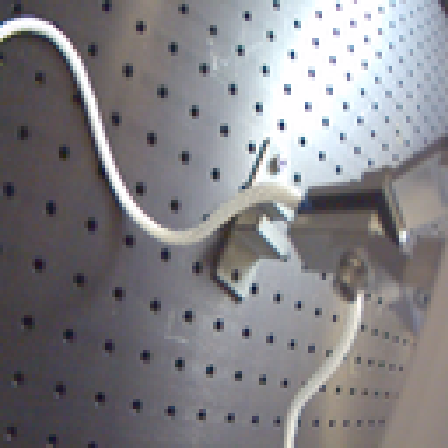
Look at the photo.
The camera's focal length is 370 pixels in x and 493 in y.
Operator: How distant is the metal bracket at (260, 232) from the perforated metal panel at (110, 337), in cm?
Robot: 11 centimeters
